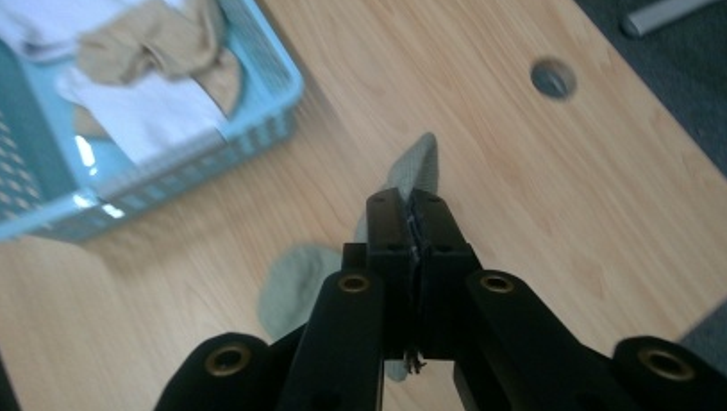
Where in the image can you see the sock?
[413,177]

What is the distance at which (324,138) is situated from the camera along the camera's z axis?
343mm

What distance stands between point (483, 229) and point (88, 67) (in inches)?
13.88

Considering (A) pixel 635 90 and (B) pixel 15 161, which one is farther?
(A) pixel 635 90

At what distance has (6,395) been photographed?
0.27 metres

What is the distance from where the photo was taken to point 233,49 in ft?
1.15

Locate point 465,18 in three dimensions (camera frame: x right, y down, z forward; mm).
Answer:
(105, -193, 400)

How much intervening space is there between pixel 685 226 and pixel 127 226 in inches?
19.29

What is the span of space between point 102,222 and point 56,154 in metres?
0.08

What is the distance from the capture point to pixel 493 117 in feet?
1.21

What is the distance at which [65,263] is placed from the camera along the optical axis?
291 mm

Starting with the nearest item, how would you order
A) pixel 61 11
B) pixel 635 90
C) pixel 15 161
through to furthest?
pixel 15 161 < pixel 61 11 < pixel 635 90

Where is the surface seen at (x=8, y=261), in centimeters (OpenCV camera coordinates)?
(-26.4, 4.2, 28.6)

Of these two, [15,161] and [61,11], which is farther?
[61,11]

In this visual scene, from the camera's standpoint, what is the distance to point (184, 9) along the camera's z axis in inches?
13.41

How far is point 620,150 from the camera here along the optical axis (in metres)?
0.38

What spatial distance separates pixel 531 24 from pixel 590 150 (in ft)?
0.49

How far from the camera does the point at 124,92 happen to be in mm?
302
